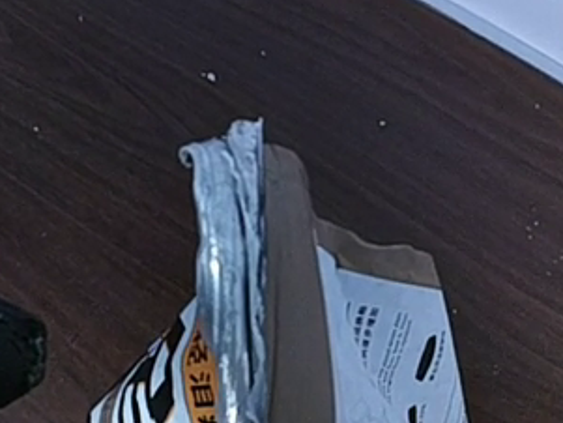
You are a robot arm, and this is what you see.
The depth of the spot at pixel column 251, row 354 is 11.6 cm.
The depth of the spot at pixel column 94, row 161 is 45.5 cm.
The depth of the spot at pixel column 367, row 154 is 47.9 cm.
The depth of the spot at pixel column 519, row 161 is 49.0 cm.
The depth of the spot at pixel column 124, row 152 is 46.0 cm.
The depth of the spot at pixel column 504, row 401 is 41.3 cm.
